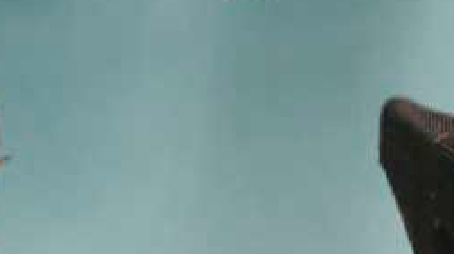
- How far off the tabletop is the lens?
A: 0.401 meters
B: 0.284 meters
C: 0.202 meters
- C
